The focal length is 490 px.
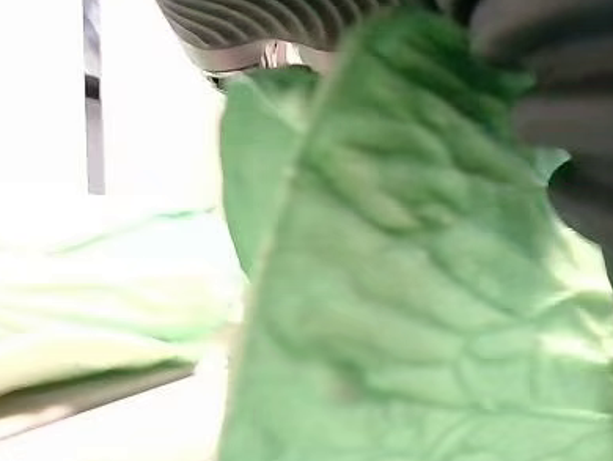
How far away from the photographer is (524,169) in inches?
2.83

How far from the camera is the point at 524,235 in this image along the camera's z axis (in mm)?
72

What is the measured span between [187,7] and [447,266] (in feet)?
0.19

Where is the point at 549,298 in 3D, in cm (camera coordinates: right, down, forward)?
(4.1, 1.1, 7.8)

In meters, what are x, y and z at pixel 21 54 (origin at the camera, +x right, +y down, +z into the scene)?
(-0.114, -0.069, 0.238)

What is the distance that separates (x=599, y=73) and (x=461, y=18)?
0.02m

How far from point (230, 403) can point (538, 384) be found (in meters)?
0.06

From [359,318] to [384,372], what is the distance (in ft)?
0.04

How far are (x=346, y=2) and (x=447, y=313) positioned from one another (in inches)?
1.96

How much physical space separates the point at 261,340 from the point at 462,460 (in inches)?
1.72

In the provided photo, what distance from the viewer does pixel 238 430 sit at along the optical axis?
93 mm

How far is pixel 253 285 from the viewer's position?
89mm

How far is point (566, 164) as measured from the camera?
0.195 ft

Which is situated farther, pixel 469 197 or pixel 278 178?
pixel 278 178

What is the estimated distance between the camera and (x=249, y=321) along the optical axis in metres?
0.09

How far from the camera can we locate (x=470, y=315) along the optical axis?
79 millimetres

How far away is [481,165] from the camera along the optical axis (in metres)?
0.07

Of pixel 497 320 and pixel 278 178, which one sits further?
pixel 278 178

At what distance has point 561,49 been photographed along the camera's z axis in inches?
1.92

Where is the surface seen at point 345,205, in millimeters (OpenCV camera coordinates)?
(7, -4, 86)

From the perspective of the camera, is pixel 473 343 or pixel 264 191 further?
pixel 264 191
